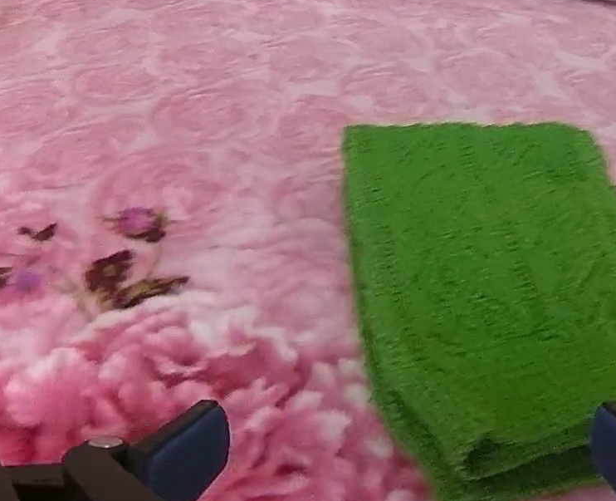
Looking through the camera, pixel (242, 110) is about 56 centimetres away.
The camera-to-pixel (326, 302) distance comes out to 36 centimetres.
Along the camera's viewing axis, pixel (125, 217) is 42 centimetres out.
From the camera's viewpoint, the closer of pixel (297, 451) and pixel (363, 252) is pixel (297, 451).
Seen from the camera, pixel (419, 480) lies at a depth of 27 centimetres.
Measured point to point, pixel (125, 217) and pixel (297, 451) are 22 centimetres apart.
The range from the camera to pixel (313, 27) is 73 centimetres.
